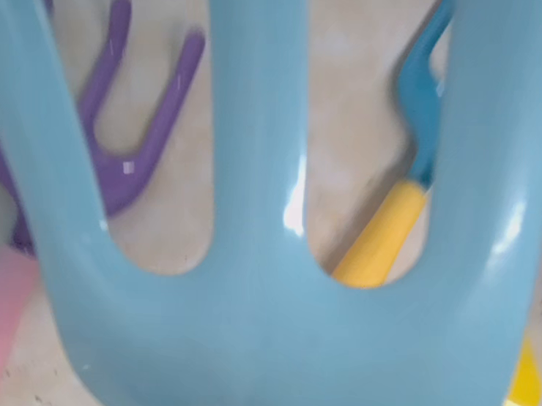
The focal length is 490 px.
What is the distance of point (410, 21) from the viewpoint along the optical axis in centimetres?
25.9

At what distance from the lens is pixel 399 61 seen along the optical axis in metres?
0.26

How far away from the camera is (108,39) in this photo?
0.718 feet

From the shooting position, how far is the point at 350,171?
0.24 m

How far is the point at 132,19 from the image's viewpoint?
0.23 m

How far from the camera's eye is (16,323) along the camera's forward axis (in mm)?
199

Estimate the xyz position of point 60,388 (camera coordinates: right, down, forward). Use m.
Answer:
(-0.093, 0.077, 0.201)

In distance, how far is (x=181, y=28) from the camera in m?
0.23

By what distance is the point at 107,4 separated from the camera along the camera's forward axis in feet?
0.74

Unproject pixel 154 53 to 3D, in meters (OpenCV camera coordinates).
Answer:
(-0.052, -0.060, 0.227)

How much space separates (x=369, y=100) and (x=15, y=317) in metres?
0.19

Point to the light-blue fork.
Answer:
(258, 350)
